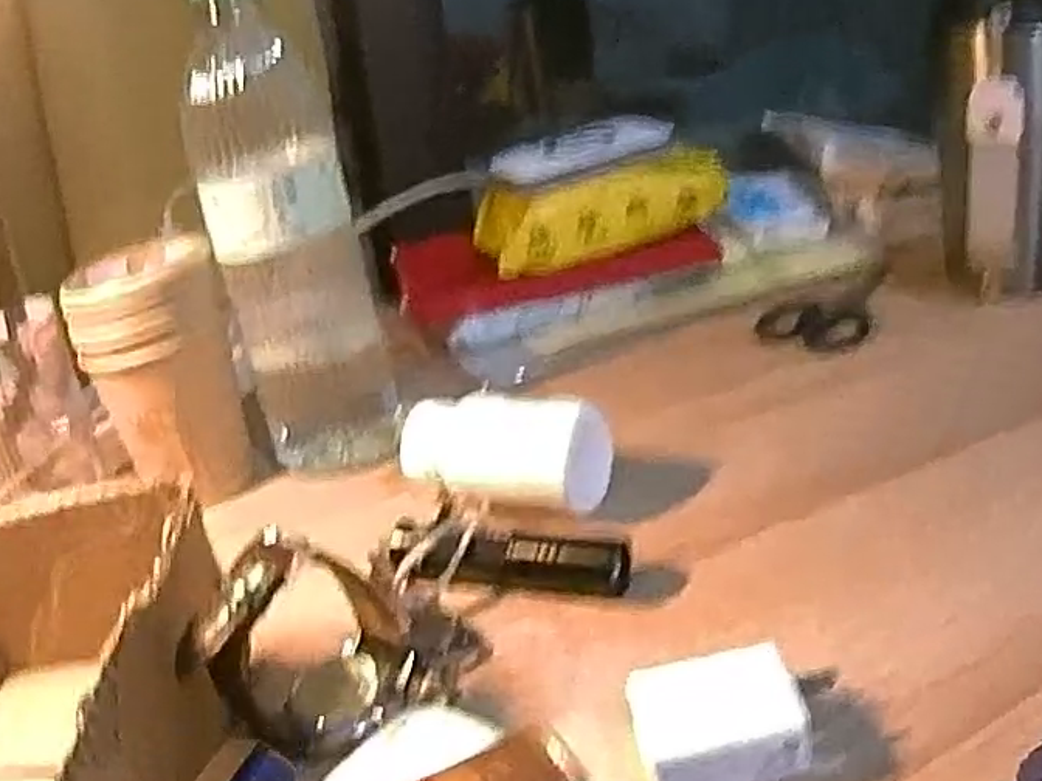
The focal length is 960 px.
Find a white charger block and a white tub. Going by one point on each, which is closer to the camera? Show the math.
White charger block: at (717, 727), depth ≈ 23.5 cm
White tub: at (507, 451), depth ≈ 34.8 cm
Depths: 23.5 < 34.8
Answer: white charger block
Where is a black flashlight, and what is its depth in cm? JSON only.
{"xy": [543, 567], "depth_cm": 31.8}
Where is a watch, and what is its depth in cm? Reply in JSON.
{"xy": [295, 657], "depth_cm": 30.8}
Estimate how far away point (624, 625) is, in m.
0.307
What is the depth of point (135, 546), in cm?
28.7
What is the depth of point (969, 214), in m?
0.466
